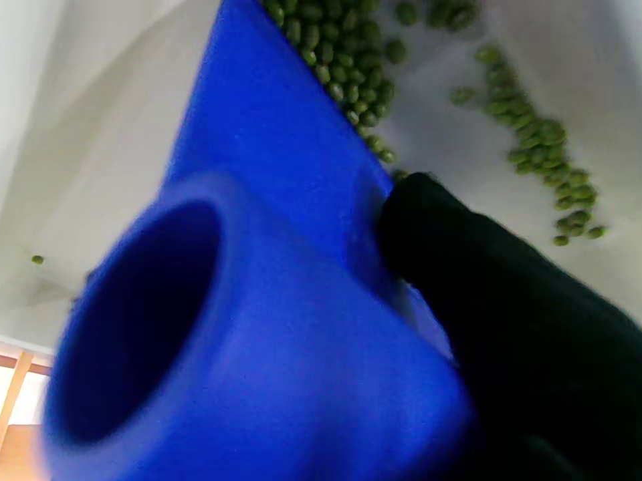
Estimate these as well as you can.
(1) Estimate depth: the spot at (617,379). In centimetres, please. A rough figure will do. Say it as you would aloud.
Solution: Five centimetres.
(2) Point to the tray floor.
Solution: (85,153)
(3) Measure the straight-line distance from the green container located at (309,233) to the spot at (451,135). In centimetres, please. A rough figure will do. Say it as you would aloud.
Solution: Not visible.
